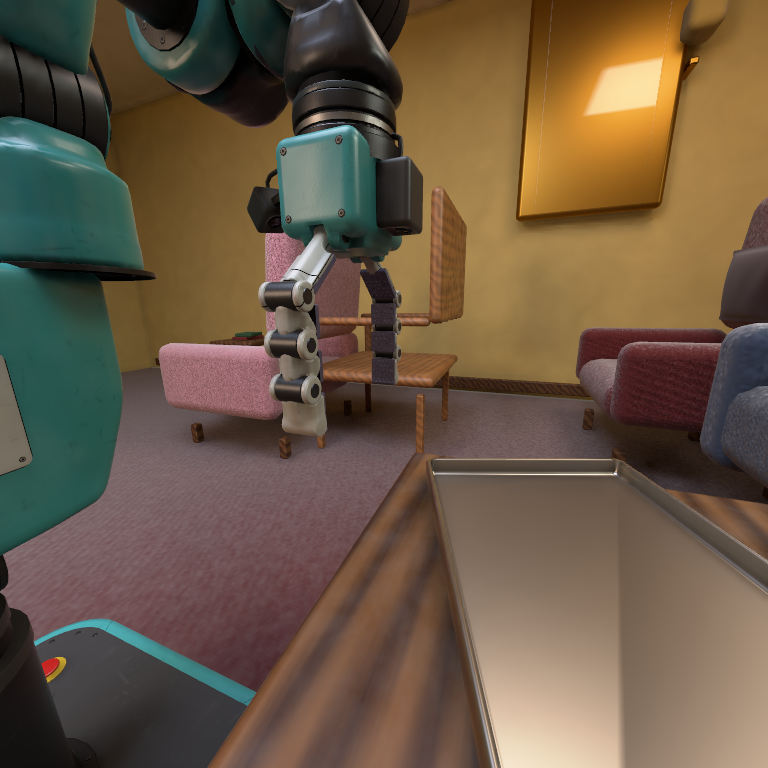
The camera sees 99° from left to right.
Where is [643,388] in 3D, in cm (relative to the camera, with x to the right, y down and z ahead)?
(104.0, 1.8, 131.4)

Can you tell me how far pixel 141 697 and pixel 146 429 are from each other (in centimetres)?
219.8

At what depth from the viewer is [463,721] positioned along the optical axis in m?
0.24

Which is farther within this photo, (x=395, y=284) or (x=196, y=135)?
(x=196, y=135)

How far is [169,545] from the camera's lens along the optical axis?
1.17m

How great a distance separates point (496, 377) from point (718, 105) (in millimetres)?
2296

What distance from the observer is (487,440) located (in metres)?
2.02

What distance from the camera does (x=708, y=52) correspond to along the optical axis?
6.956 feet

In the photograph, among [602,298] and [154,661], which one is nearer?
[154,661]

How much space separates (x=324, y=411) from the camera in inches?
7.21

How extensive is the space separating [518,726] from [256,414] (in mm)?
1594

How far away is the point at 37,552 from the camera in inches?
44.93

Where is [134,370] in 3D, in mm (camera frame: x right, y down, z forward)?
(-3391, -183, 4454)

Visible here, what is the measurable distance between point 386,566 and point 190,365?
1.71 meters

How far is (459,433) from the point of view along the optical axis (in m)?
2.13

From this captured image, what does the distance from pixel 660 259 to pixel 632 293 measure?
0.28 m

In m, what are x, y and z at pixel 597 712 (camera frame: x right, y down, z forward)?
(0.157, 0.242, 0.241)

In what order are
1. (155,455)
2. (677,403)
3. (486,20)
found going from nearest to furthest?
(677,403) < (155,455) < (486,20)

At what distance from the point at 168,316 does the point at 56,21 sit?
192.52 inches

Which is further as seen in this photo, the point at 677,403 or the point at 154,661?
the point at 677,403

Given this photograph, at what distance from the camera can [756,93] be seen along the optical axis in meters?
2.09

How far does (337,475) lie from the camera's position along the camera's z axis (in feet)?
5.34

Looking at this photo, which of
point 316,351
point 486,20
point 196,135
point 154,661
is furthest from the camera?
point 196,135
